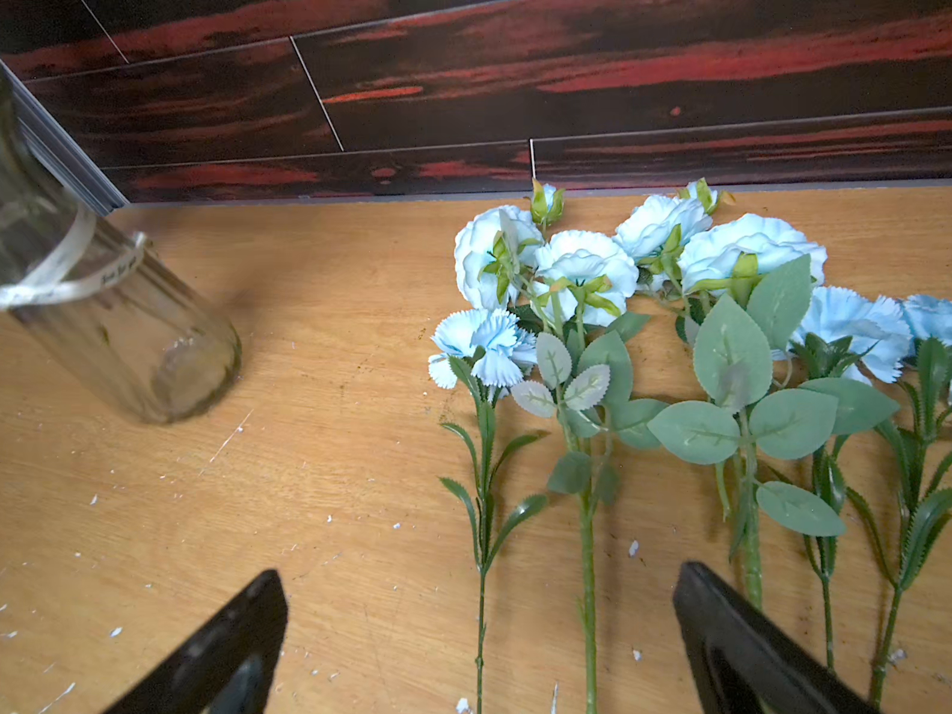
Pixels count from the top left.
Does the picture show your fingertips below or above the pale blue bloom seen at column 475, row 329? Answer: below
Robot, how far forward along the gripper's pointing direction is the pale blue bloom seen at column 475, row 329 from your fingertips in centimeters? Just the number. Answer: 18
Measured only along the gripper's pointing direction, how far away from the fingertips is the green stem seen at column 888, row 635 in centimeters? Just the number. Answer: 5
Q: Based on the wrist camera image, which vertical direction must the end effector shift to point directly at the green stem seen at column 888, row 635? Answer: down
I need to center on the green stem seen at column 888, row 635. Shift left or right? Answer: right
